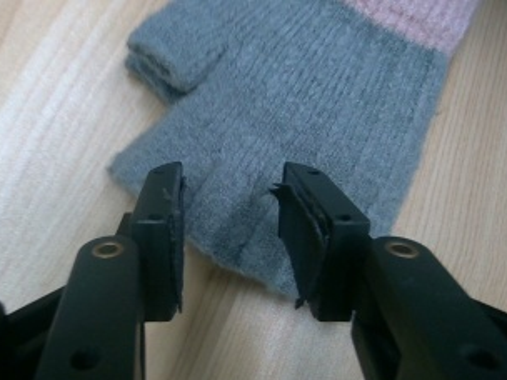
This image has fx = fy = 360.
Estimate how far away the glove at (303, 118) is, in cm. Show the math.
Actual size ≈ 11.8 cm
Opposite edges: (128, 52), (417, 162)
Apparent size = √((417 − 128)² + (162 − 52)²) = 309 px
Distance = focal length × actual size / apparent size = 360 × 11.8 / 309 = 13.7 cm
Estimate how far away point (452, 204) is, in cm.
14.2
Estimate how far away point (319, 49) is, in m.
0.144
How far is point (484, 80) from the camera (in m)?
0.161
